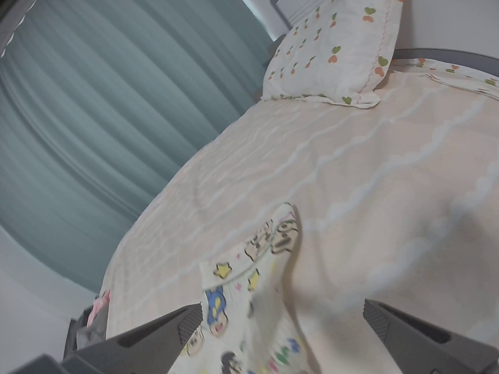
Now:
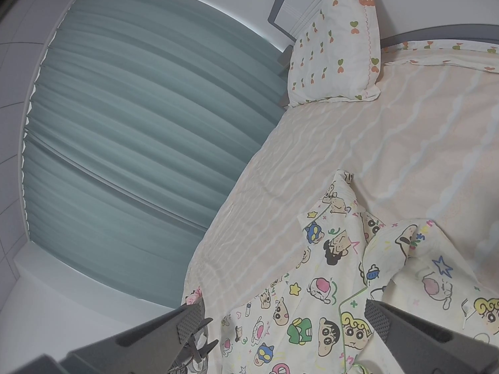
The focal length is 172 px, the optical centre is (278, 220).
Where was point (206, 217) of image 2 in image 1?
[141, 201]
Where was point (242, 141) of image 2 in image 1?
[199, 126]
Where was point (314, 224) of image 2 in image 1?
[219, 291]
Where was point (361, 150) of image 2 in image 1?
[333, 178]
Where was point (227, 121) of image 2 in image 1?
[189, 98]
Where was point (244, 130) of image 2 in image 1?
[206, 113]
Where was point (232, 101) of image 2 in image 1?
[202, 77]
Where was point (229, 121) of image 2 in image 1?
[192, 99]
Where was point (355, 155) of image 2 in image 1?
[321, 183]
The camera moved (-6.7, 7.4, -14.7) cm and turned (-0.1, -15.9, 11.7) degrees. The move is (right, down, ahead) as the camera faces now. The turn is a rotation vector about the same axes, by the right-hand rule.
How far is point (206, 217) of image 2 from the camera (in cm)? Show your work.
Same point in image 1: (141, 201)
Lens distortion: too large to triangulate
Depth by eye ≈ 160.6 cm
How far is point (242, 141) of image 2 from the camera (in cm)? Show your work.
Same point in image 1: (199, 126)
Lens distortion: too large to triangulate
Depth by eye ≈ 133.8 cm
